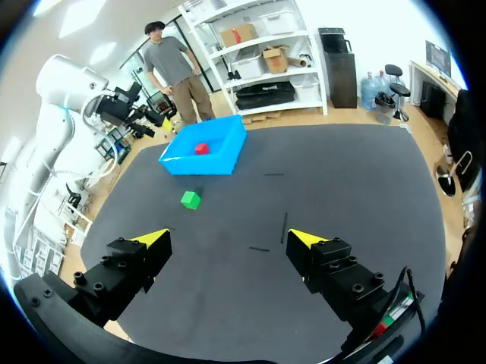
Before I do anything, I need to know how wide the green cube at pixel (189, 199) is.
0.045 meters

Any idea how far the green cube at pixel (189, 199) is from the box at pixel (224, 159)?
0.121 meters

